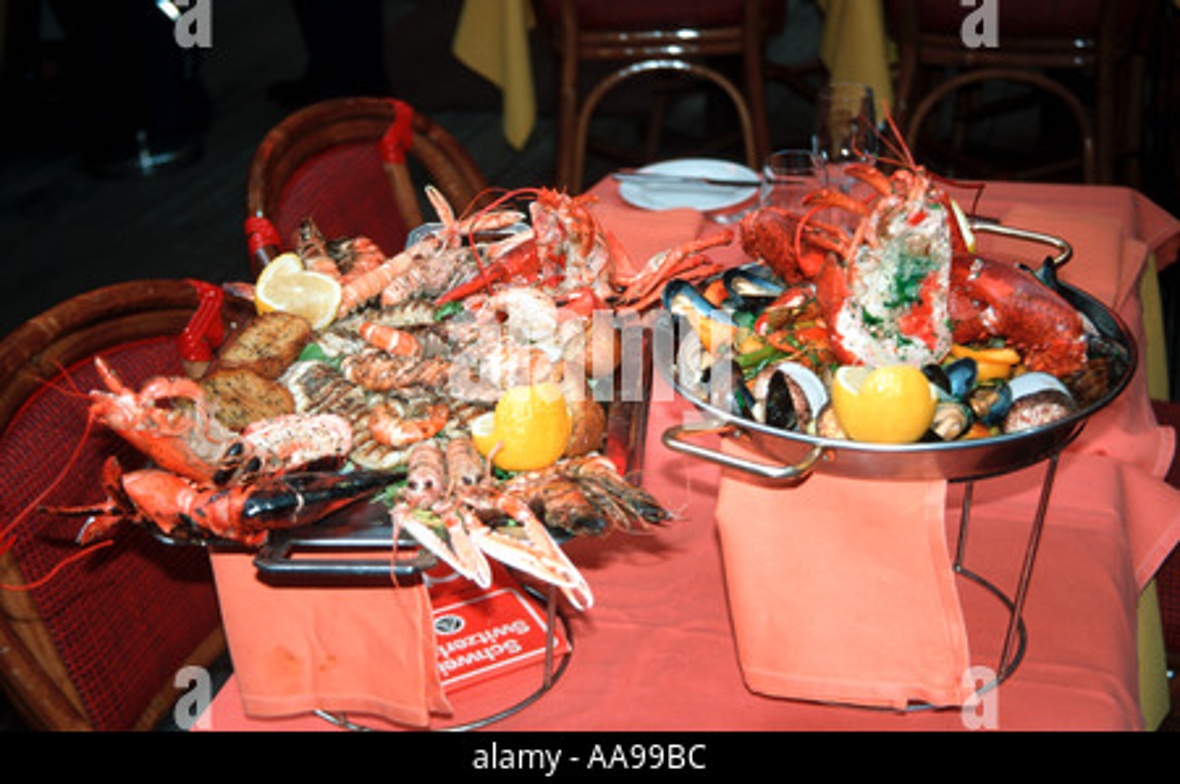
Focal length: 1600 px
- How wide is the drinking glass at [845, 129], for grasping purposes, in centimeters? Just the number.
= 8
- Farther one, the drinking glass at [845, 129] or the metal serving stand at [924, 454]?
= drinking glass
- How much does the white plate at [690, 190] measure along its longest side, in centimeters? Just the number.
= 18
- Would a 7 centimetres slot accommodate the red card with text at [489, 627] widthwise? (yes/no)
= no
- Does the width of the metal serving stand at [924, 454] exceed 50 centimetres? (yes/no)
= no
